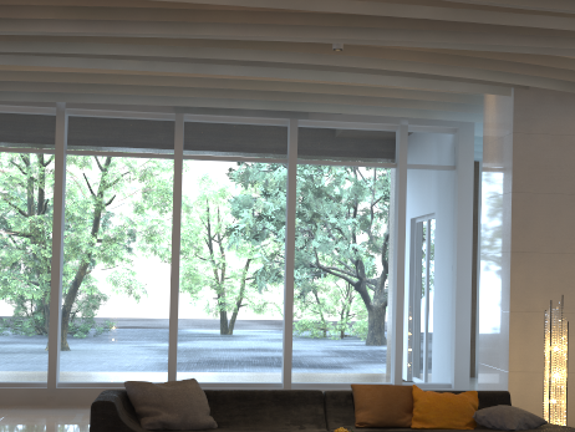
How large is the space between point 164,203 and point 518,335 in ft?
15.7

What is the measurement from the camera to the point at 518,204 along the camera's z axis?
37.3 feet

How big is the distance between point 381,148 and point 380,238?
3.73ft

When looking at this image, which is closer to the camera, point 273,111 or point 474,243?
point 273,111

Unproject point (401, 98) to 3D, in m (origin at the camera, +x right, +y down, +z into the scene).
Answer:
(1.34, -1.38, 12.97)

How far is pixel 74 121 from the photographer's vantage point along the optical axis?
1370cm

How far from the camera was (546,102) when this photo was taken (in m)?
11.4

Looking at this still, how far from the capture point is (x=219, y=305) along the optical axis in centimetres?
1371

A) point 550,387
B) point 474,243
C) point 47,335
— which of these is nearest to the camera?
point 550,387

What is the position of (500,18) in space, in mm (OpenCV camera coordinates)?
(1603, -1490, 8213)

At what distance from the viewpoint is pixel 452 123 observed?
13835 millimetres

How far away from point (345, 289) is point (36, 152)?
405 cm

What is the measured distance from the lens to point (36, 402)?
13277 millimetres

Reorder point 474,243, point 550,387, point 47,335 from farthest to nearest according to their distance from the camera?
point 474,243, point 47,335, point 550,387

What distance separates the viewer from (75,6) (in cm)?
909

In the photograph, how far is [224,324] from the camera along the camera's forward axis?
13711 mm

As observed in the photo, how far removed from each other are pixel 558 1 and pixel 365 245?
6581mm

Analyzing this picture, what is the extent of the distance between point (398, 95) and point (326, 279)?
8.40 feet

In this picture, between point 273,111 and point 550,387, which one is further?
point 273,111

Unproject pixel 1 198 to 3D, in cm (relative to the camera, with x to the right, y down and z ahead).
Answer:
(-336, -20, 1358)

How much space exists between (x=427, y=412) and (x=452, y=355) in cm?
469

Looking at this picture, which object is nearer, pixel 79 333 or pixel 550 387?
pixel 550 387

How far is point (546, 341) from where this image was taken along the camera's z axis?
33.7ft
